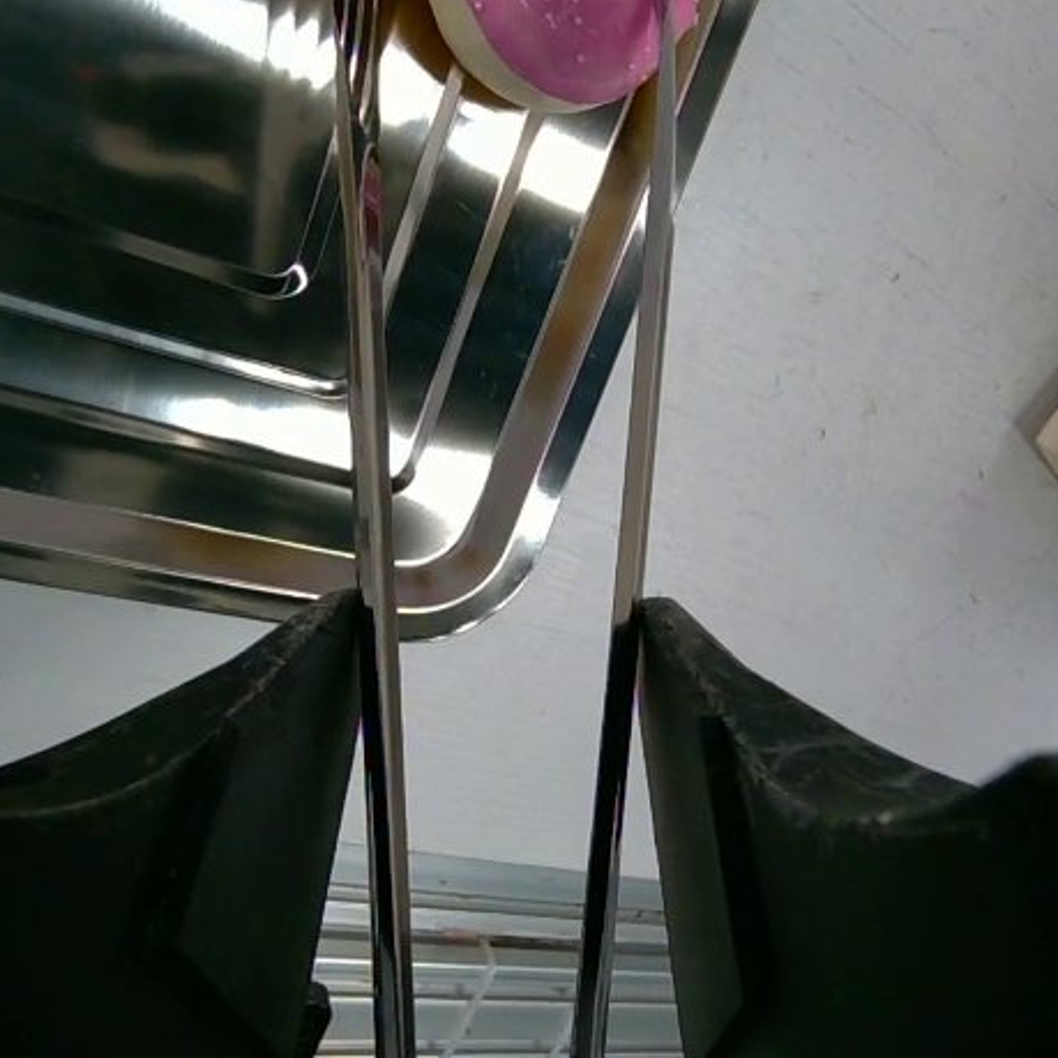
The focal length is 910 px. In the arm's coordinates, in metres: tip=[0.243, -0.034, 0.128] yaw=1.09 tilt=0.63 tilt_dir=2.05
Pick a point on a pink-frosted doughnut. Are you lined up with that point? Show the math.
Pink-frosted doughnut: pixel (561, 21)
Where the gripper would land, going straight down: (350, 428)
Offset right in the image: about 0.046 m
Offset up in the image: about 0.098 m
Image right, in the arm's axes = (cos(yaw), sin(yaw)) = (cos(1.09), sin(1.09)) = (0.462, 0.887)
Image up, in the arm's axes = (-sin(yaw), cos(yaw)) = (-0.887, 0.462)
Move = offset right * image right + offset up * image up = 0.046 * (0.462, 0.887) + 0.098 * (-0.887, 0.462) = (-0.066, 0.086) m
Goal = tip + move = (0.243, -0.034) + (-0.066, 0.086) = (0.177, 0.052) m
Distance to move = sqrt((-0.066)^2 + 0.086^2) = 0.108 m
Lined up (within 0.02 m)? 0.108 >= 0.02, so no
